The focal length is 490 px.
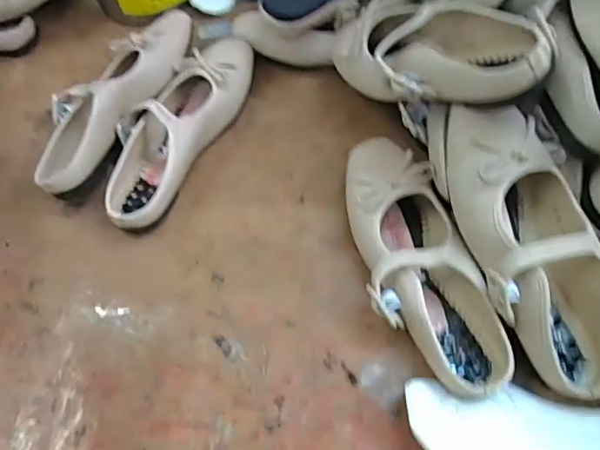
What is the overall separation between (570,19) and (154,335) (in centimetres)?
42.7

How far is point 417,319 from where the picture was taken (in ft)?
1.29

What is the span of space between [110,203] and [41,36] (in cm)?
30.7

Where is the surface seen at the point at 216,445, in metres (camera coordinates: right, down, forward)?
(-0.067, 0.176, 0.394)

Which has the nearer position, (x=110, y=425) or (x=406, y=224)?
(x=110, y=425)

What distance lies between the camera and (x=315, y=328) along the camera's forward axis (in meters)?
0.43

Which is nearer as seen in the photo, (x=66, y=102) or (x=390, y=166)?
(x=390, y=166)

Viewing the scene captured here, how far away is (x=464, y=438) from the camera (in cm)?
38.6

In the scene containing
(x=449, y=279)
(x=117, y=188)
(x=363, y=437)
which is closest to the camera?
(x=363, y=437)

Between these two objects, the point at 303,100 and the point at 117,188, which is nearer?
the point at 117,188

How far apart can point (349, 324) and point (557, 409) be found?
0.17m

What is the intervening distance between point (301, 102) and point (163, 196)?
0.19 metres

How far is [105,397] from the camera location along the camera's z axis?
0.42 m

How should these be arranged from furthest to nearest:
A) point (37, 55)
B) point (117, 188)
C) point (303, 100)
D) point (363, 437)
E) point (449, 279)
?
point (37, 55), point (303, 100), point (117, 188), point (449, 279), point (363, 437)

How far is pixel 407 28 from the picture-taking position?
0.41m

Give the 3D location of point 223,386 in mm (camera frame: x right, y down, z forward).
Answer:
(-65, 136, 416)

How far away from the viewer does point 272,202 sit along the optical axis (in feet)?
1.64

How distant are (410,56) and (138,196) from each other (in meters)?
0.30

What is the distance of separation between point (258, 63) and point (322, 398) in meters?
0.39

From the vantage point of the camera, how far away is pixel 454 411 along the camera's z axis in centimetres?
39.3

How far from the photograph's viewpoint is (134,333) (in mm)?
443

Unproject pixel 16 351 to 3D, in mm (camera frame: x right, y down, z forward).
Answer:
(-257, 115, 446)

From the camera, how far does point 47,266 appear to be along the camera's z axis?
48.0 centimetres
